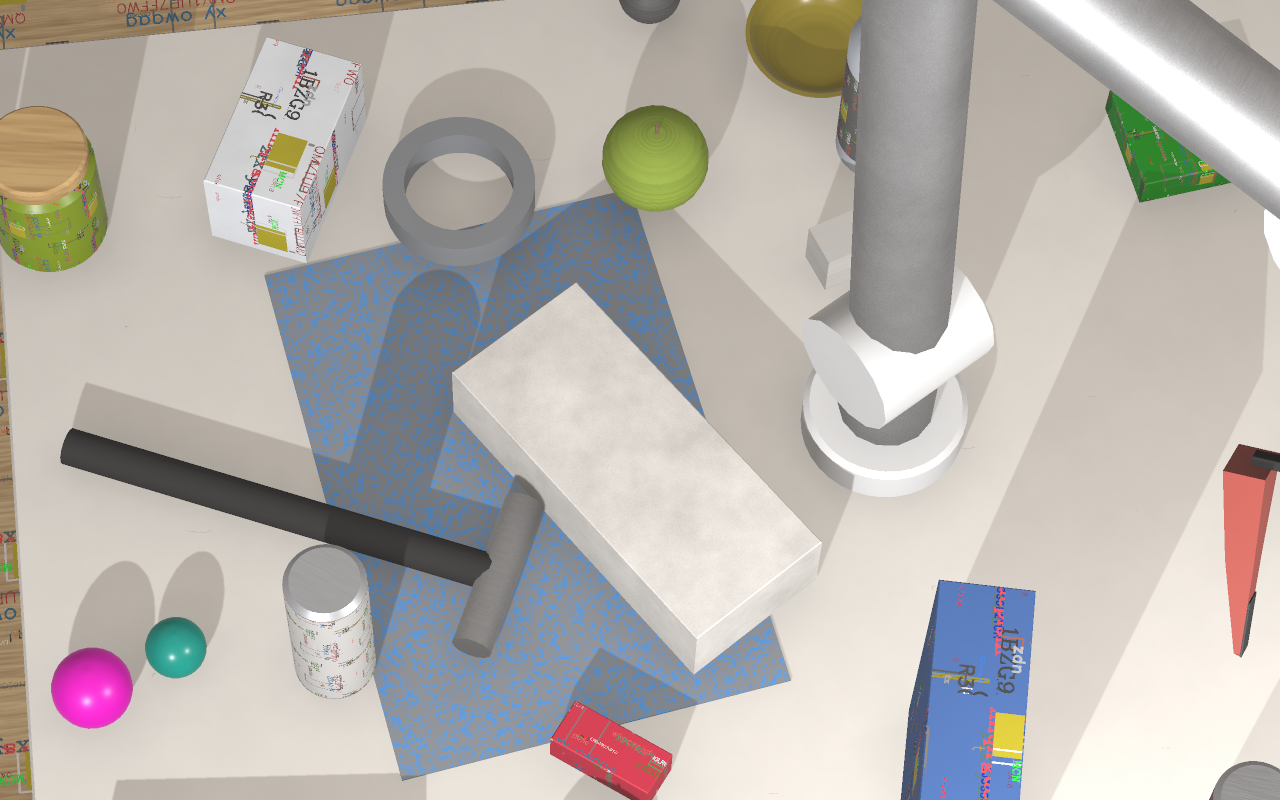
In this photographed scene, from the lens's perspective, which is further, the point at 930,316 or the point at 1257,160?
the point at 930,316

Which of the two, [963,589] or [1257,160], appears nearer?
[1257,160]

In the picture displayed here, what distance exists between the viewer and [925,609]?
2460mm

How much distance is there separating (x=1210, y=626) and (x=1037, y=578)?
11.8 cm

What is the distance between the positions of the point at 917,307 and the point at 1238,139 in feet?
1.146

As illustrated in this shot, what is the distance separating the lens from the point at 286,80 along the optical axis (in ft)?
8.348

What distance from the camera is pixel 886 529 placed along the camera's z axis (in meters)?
2.486

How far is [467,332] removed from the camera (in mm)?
2544

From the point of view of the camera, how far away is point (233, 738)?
2408 mm

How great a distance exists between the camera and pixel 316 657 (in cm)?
235.7

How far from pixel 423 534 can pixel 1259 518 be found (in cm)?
59.1

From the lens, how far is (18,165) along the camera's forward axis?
8.121 ft

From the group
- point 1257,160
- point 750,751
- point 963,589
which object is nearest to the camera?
point 1257,160

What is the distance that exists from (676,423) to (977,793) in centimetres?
38.7

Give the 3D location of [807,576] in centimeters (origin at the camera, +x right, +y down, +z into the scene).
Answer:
(11.0, 11.6, 244.8)

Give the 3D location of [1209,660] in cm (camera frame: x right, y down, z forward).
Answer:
(37.5, 17.1, 244.8)

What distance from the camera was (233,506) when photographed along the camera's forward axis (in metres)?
2.459

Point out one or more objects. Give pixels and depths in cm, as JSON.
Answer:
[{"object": "bowl", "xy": [802, 43], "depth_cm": 265.2}, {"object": "box", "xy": [635, 477], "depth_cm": 243.1}]
